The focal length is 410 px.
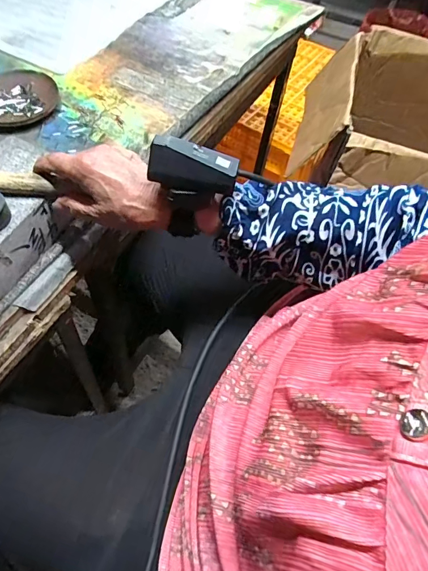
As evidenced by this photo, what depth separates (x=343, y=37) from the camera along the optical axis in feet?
6.145

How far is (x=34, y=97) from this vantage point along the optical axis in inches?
21.12

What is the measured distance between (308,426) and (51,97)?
540mm

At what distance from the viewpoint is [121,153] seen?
0.354 metres

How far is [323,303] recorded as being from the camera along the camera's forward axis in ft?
0.989

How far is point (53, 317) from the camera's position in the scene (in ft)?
1.370

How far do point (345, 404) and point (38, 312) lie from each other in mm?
315

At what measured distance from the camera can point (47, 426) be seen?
386 millimetres

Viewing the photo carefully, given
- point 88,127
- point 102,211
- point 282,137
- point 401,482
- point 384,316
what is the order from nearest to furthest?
point 401,482 → point 384,316 → point 102,211 → point 88,127 → point 282,137

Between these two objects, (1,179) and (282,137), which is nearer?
(1,179)

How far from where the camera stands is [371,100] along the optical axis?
25.66 inches

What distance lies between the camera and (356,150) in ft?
1.531

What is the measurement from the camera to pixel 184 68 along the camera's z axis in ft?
2.031

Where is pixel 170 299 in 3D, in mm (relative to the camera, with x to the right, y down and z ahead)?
(-61, 18, 546)

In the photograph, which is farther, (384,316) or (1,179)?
(1,179)

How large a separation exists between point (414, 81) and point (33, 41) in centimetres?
58.3

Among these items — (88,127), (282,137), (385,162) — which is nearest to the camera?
(385,162)

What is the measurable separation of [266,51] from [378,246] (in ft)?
1.455

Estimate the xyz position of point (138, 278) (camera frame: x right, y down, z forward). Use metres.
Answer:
(-0.112, -0.011, 0.574)

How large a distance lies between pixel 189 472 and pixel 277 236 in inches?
7.93

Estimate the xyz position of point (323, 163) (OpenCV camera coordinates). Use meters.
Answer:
(0.130, -0.148, 0.510)

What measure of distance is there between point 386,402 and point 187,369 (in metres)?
0.252

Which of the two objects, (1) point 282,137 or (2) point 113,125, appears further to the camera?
(1) point 282,137
